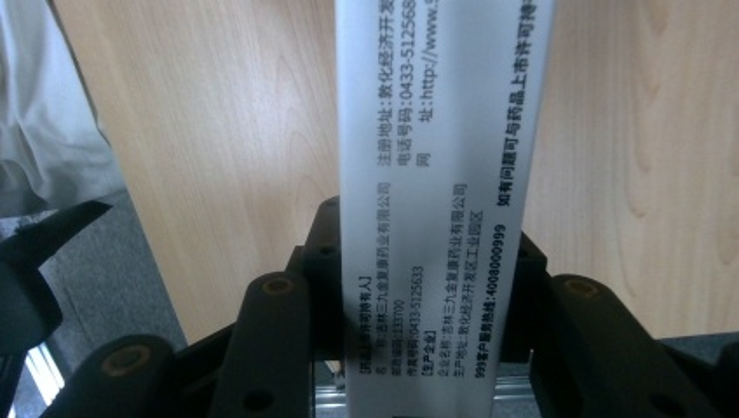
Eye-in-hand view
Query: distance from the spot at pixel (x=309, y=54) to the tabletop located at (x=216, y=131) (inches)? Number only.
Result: 3.0
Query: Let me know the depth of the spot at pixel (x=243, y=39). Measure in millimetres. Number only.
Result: 222
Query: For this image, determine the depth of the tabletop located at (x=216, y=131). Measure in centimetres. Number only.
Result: 24.3
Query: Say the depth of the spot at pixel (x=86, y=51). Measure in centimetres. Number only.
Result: 22.8
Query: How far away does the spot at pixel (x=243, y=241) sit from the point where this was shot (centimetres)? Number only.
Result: 27.1
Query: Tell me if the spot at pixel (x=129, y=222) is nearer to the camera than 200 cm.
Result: yes
